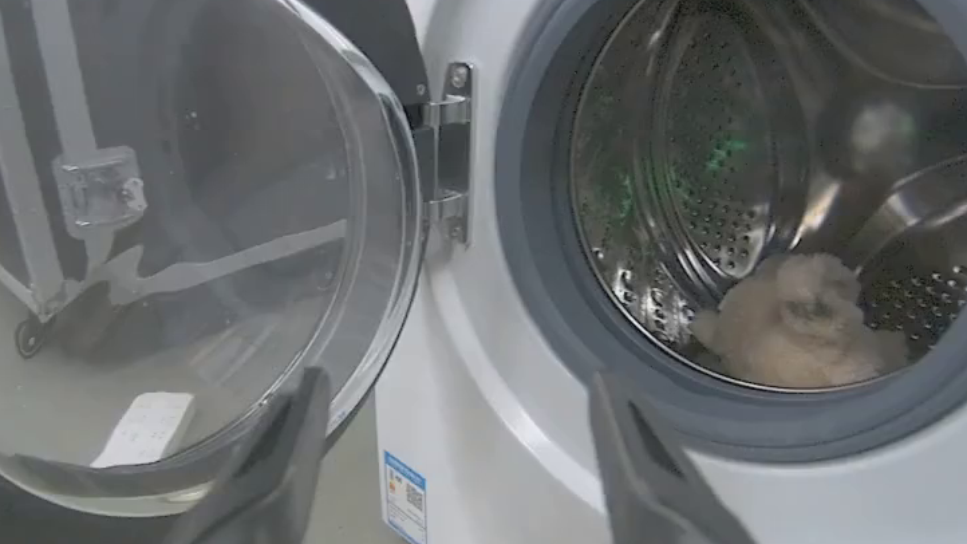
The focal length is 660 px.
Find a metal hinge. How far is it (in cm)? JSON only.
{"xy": [446, 122], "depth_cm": 50.6}
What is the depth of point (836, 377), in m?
0.51
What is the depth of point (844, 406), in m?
0.38
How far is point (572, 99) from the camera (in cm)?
47.7
